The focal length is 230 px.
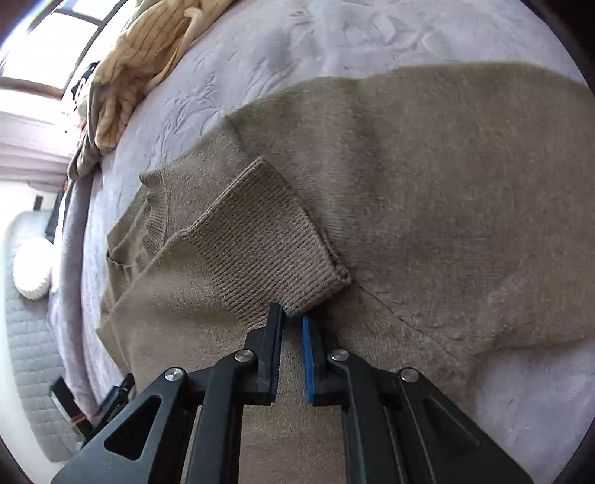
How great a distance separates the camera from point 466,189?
0.073 m

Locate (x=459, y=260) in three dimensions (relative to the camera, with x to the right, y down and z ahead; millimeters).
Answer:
(67, 2, 75)

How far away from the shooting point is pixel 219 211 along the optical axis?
12.7 cm

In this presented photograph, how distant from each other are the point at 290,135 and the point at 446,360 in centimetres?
13.5

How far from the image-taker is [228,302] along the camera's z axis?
13.0cm

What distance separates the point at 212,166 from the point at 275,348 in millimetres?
122

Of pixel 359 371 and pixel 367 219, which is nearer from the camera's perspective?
pixel 359 371

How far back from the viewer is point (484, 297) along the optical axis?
67 mm

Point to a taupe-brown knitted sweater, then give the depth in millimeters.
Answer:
(427,178), 82 millimeters

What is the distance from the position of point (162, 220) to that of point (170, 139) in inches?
3.20

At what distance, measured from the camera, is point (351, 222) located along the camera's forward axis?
98mm

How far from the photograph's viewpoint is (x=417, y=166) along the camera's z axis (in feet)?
0.275

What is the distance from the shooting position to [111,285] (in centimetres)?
22.7

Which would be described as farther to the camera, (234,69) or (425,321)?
(234,69)

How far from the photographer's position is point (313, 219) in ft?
0.356

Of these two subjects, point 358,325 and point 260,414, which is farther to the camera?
point 260,414

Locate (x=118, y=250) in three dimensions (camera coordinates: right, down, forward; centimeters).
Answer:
(-20.7, -0.5, 21.7)
